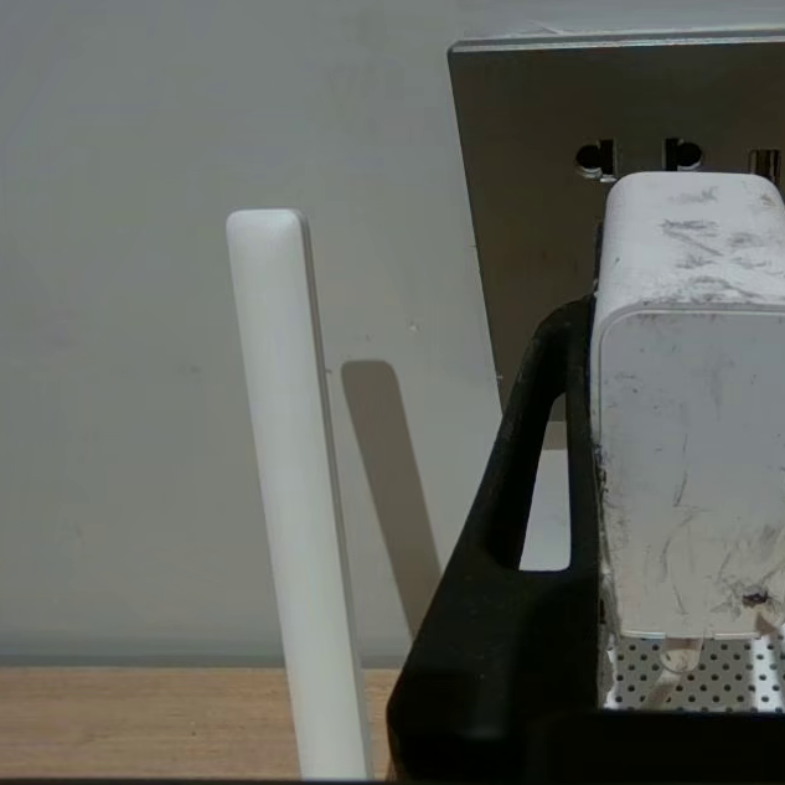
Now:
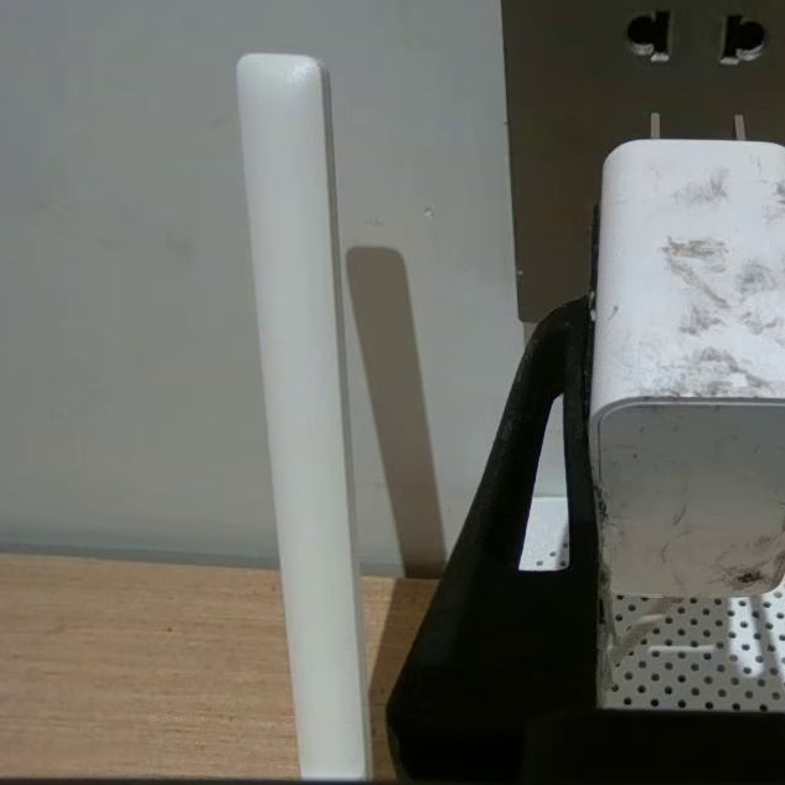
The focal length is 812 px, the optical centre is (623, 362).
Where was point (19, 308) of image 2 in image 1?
[45, 436]
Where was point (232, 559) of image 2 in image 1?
[250, 660]
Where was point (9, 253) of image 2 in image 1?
[35, 388]
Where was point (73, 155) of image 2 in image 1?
[91, 298]
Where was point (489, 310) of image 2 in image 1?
[474, 407]
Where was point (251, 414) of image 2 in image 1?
[262, 521]
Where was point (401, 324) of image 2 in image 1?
[396, 428]
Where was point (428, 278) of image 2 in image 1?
[418, 385]
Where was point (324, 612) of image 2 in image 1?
[328, 712]
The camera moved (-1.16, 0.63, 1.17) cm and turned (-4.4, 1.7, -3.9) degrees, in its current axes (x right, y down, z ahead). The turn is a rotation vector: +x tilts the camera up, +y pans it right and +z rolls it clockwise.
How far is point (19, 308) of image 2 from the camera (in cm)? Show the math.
Match in image 1: (45, 436)
Lens distortion: too large to triangulate
Depth ≈ 19.8 cm
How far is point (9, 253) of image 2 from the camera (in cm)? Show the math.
Match in image 1: (35, 388)
Lens distortion: too large to triangulate
Depth ≈ 18.8 cm
